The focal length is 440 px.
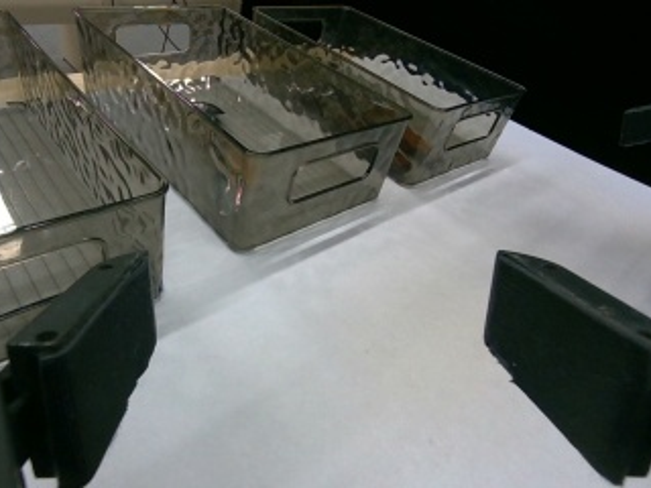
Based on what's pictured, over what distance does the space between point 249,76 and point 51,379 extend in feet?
1.466

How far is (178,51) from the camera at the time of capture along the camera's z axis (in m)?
0.447

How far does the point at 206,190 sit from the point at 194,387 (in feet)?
0.432

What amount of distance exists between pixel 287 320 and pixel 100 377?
0.620ft

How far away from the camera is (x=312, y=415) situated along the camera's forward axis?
21.6 centimetres

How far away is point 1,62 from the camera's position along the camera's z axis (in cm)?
33.0

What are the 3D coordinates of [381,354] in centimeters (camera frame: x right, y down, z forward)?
(3.1, 6.3, 25.6)

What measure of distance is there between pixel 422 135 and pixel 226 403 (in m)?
0.269

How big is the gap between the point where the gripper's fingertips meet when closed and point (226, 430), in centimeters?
12.6

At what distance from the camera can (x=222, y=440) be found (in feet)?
0.639

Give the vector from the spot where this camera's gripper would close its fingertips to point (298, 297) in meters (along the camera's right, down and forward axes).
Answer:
(-0.018, 0.027, 0.160)

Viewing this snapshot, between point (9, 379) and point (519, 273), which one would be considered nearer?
point (9, 379)

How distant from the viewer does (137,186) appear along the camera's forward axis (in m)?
0.226

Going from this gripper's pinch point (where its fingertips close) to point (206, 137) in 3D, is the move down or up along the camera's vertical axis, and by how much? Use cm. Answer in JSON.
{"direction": "up", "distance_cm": 7.2}

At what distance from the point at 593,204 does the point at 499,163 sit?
98 millimetres

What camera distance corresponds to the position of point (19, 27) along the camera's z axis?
0.300 metres

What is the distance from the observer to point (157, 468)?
17.9cm

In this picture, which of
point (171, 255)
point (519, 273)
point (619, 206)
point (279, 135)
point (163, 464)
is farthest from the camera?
point (619, 206)

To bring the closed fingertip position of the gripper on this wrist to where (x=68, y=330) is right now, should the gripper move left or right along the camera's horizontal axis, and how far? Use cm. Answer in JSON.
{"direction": "left", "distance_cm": 3.9}

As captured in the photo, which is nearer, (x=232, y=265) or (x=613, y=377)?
(x=613, y=377)

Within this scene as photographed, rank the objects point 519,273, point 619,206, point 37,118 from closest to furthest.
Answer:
1. point 519,273
2. point 37,118
3. point 619,206

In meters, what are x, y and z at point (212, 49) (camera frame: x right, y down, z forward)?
(-0.123, -0.212, 0.468)

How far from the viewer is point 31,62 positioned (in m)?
0.303

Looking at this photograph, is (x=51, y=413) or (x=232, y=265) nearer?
(x=51, y=413)

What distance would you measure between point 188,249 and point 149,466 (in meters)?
0.138

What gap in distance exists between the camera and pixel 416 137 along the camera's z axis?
381 mm

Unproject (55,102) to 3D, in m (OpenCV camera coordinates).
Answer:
(-0.188, -0.099, 0.289)
